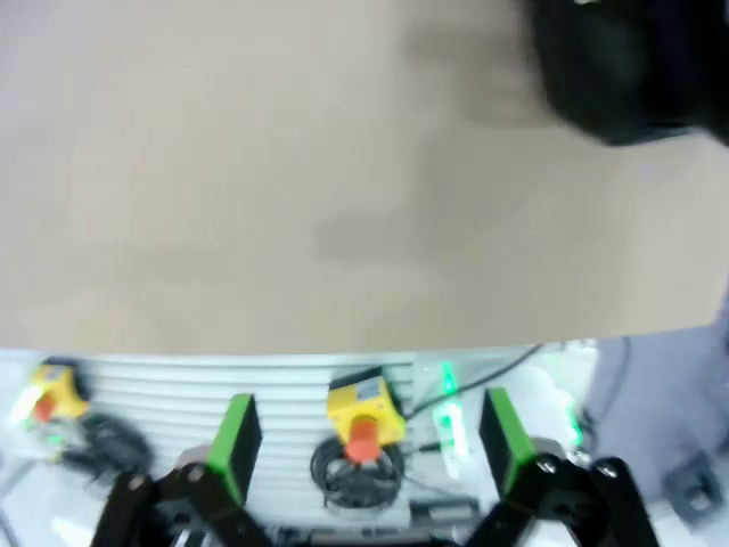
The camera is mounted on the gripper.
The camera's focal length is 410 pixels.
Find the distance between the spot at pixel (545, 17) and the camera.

6.9in.

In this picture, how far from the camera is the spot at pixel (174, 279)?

11.6in.

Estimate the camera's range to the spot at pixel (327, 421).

21.5in.

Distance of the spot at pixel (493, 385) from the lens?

18.2in.

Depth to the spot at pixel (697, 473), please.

67.9in.

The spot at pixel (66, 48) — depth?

8.1in.

